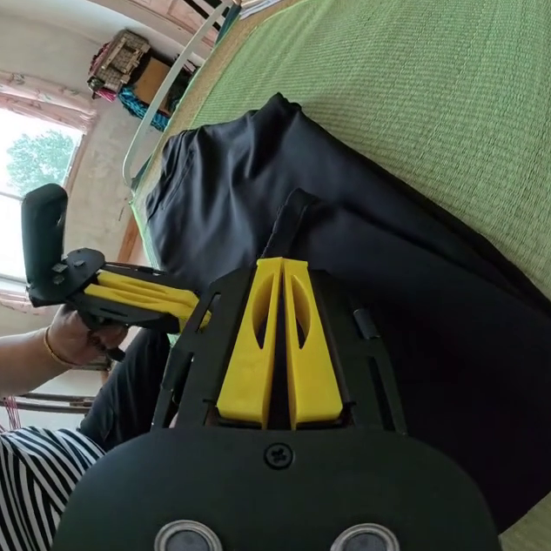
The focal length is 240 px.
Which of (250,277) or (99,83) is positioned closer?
(250,277)

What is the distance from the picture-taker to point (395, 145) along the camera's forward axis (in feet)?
0.572

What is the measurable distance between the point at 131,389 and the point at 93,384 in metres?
3.619

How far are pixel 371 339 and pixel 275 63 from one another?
0.472 m

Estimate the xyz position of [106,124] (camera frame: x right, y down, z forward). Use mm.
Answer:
(-1810, -1602, 1913)

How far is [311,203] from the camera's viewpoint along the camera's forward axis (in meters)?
0.195

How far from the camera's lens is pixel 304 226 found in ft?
0.654

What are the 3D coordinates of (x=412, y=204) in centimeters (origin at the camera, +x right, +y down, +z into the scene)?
(9.3, -4.8, 14.5)

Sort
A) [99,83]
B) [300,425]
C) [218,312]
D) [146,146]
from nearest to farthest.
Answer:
1. [300,425]
2. [218,312]
3. [99,83]
4. [146,146]

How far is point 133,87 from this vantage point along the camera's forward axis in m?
1.437

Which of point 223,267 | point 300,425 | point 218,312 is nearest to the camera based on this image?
point 300,425

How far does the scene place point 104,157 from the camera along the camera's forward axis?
2116 millimetres

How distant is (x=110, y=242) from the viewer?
8.956 feet

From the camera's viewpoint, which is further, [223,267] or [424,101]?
[223,267]

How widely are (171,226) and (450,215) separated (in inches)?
15.73

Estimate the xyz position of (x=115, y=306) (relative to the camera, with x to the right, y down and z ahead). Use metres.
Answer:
(-0.123, 0.025, 0.162)

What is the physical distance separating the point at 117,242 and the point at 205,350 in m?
3.441

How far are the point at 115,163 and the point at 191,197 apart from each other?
2.752 meters

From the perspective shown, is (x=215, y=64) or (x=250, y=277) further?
(x=215, y=64)

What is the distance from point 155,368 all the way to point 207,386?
1.210ft

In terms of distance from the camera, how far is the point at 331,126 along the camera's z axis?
0.748 feet

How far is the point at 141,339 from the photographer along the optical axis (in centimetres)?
39.9

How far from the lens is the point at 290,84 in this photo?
29.2 cm
